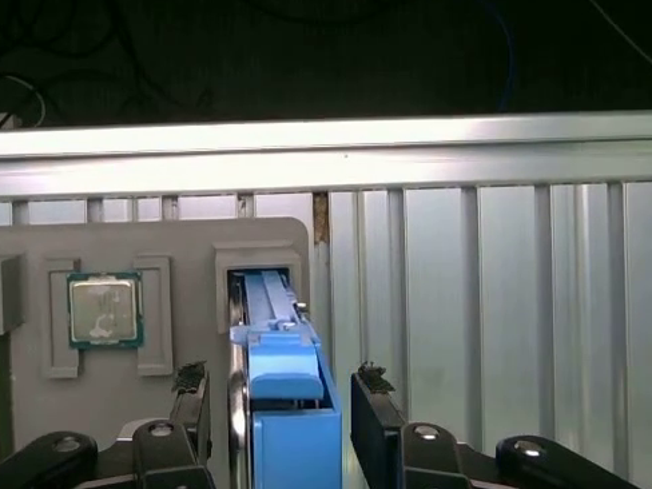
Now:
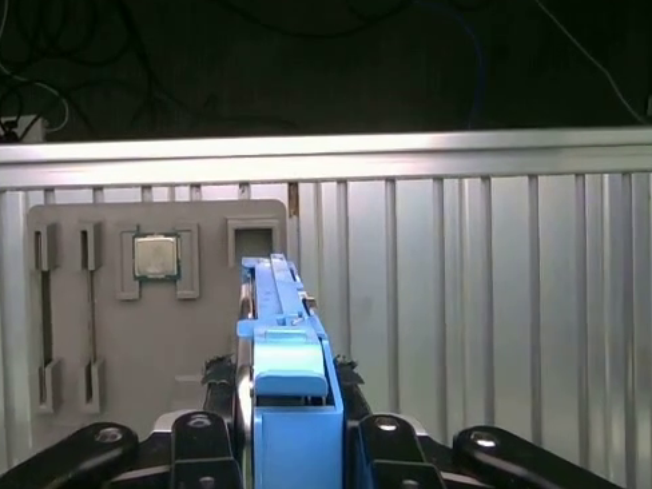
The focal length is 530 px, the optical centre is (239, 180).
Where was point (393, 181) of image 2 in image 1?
[473, 188]
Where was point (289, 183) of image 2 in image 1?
[314, 193]
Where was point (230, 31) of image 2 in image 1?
[227, 17]
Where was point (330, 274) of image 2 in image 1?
[378, 332]
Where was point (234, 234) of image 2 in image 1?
[226, 276]
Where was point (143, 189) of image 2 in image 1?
[90, 202]
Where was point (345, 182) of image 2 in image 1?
[400, 191]
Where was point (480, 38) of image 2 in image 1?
[510, 24]
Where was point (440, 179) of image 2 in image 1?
[544, 186]
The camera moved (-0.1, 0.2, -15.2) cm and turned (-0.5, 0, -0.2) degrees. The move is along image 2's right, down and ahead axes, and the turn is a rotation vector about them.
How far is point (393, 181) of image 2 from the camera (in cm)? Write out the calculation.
Match in image 1: (473, 188)
Lens distortion: small
Corrected for the turn = (473, 188) rotated by (0.5, 0, 0.2) degrees = (473, 184)
Shift in x = 473 - 393 = 80 px
Pixels from centre = 473 - 239 = 234 px
Depth = (focal length * move right - pixels from centre * move ahead) / shift = (530 * (-0.1) - 234 * (-15.2)) / 80 = (-53 - (-3556.8)) / 80 = 3503.8 / 80 = 43.8 cm
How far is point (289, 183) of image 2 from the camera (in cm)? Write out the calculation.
Match in image 1: (314, 193)
Lens distortion: small
Corrected for the turn = (314, 193) rotated by (0.5, 0, 0.2) degrees = (314, 189)
Shift in x = 314 - 289 = 25 px
Pixels from centre = 314 - 239 = 75 px
Depth = (focal length * move right - pixels from centre * move ahead) / shift = (530 * (-0.1) - 75 * (-15.2)) / 25 = (-53 - (-1140)) / 25 = 1087 / 25 = 43.5 cm
